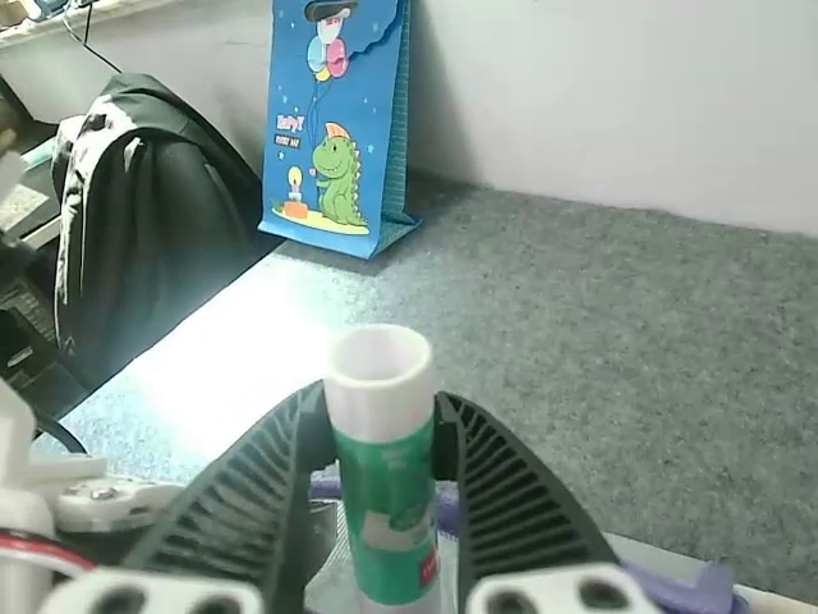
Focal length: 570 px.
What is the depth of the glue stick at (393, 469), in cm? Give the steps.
Actual size ≈ 2.0 cm
Opposite edges: (340, 471), (431, 468)
Size in pixels = √((431 − 340)² + (471 − 468)²) = 91 px
Depth = focal length × actual size ÷ size in pixels = 570 × 2.0 ÷ 91 = 12.5 cm
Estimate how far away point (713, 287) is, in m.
0.418
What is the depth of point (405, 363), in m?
0.121
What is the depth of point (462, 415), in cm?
12.1
